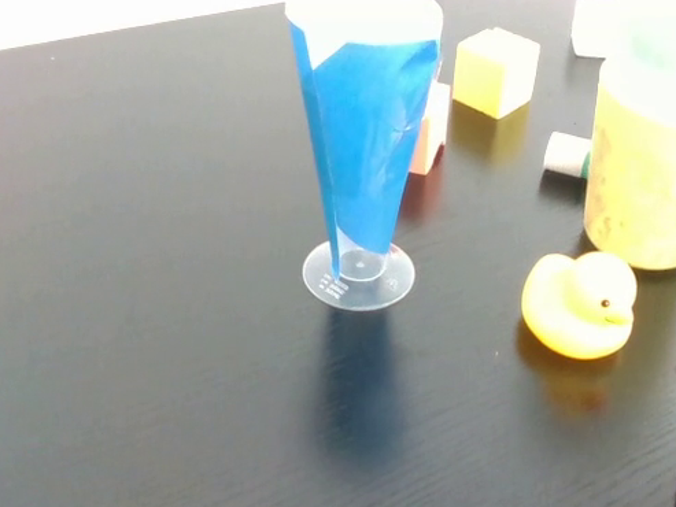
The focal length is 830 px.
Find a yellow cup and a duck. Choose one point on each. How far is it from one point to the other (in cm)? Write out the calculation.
Yellow cup: pixel (669, 180), depth ≈ 38.0 cm
Duck: pixel (580, 304), depth ≈ 35.2 cm
Difference in the image plane ≈ 7.3 cm
Depth difference = 38.0 - 35.2 = 2.8 cm
Distance = √(difference in the image plane² + depth difference²) = √(7.3² + 2.8²) = 7.8 cm
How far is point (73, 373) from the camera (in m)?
0.338
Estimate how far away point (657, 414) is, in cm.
34.7
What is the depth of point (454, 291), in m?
0.399
